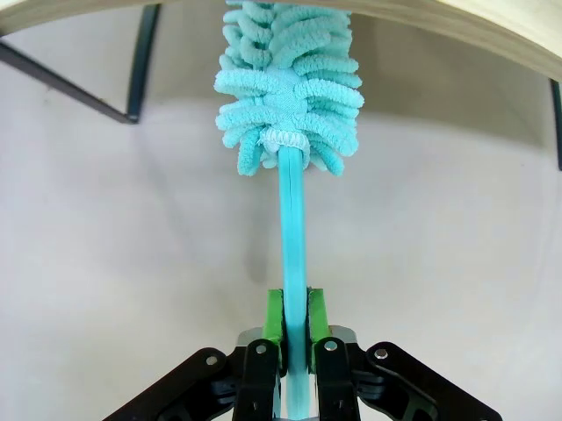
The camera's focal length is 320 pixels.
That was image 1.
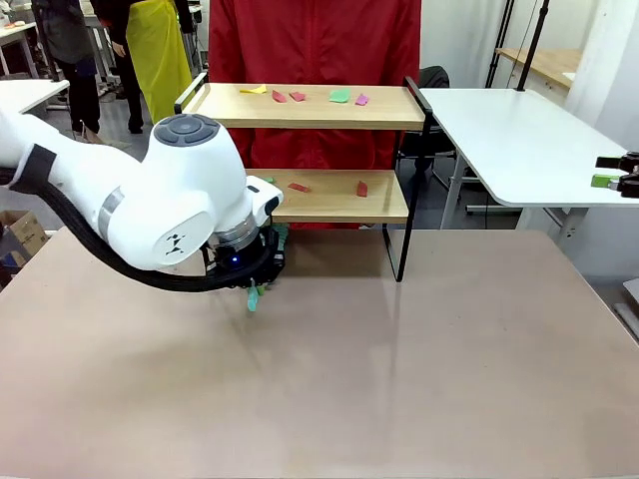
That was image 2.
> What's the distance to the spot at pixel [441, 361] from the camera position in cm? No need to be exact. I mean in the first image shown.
24 cm
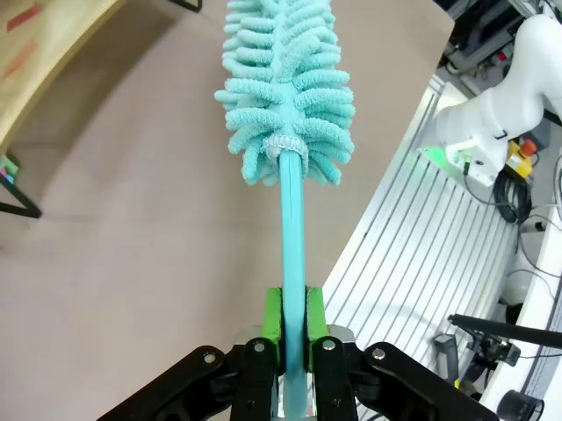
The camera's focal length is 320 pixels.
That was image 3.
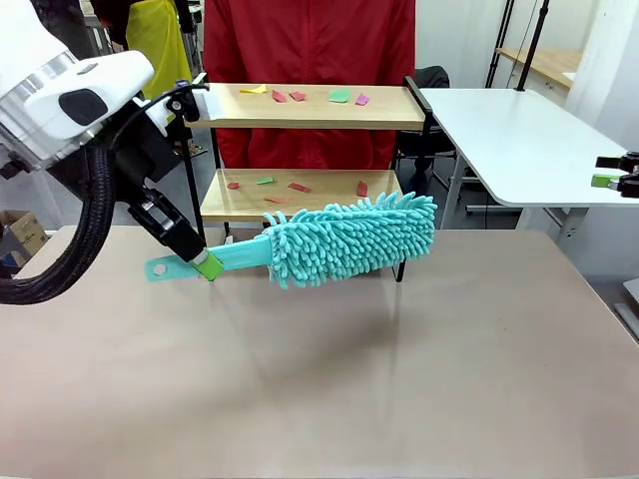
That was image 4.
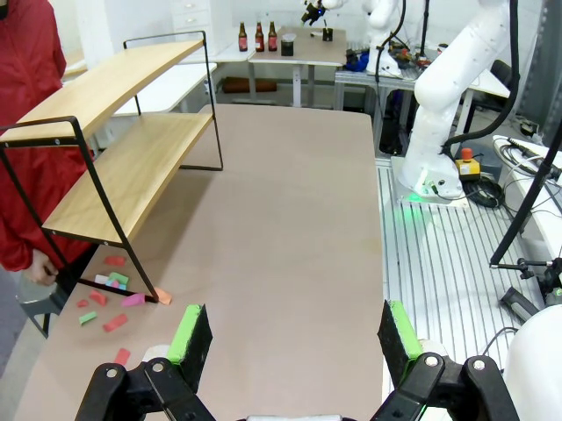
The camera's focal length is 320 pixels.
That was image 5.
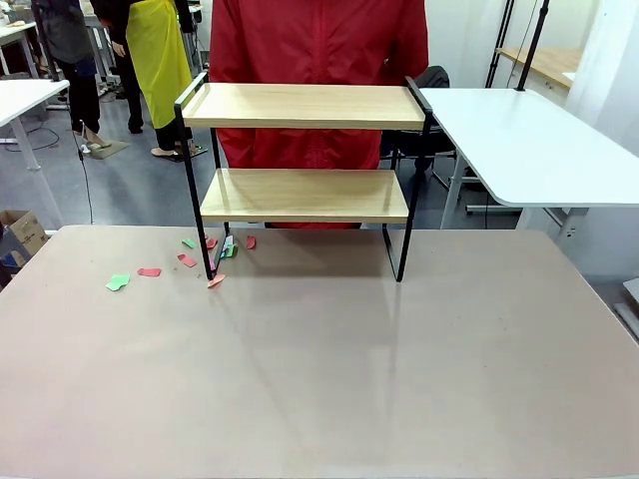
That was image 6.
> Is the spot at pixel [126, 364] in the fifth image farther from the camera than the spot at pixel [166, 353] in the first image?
yes
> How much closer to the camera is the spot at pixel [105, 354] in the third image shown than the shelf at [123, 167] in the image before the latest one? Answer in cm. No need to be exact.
19 cm
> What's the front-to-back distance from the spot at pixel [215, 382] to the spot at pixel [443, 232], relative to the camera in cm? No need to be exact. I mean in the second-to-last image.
41 cm
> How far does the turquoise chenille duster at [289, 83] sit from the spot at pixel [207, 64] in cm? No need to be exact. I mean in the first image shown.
11 cm
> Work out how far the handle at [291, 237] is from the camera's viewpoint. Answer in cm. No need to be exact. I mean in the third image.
13 cm
